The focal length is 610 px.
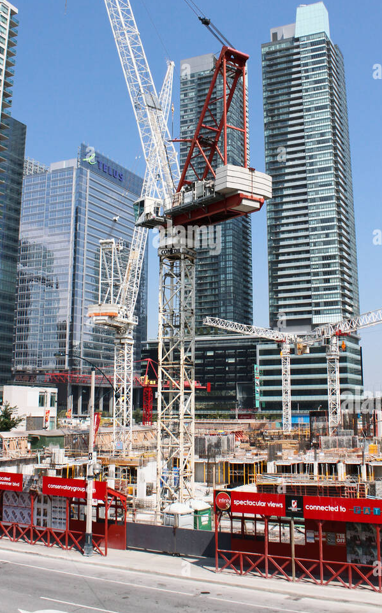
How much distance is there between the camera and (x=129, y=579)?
2802 centimetres

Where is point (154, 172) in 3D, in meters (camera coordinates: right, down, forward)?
(-4.82, -17.53, 78.75)

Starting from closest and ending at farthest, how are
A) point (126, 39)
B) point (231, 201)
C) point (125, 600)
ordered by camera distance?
point (125, 600) → point (231, 201) → point (126, 39)

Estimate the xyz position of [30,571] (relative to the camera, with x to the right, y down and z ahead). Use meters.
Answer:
(-7.28, 12.03, 28.63)

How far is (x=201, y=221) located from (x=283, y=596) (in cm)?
2912

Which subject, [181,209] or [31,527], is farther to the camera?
[181,209]

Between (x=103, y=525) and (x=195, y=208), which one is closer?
(x=103, y=525)

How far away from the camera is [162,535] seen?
3331 cm

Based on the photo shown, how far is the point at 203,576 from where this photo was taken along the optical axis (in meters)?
28.8

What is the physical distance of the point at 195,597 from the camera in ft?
82.3

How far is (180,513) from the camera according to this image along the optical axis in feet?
122

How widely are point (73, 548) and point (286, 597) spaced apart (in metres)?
13.5

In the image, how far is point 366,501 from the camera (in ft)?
85.1

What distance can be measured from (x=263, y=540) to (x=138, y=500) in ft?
77.7

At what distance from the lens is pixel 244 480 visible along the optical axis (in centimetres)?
6276

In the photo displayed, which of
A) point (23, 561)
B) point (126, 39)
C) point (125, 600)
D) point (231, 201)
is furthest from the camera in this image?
point (126, 39)

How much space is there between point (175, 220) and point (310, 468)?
32564 mm

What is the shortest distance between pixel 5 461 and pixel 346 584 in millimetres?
42531

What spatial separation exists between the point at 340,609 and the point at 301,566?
4222 millimetres

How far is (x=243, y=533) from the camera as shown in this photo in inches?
1191

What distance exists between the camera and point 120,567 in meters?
30.2

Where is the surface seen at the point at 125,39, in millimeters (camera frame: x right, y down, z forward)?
(-8052, -33129, 73779)

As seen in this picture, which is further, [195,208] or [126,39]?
[126,39]
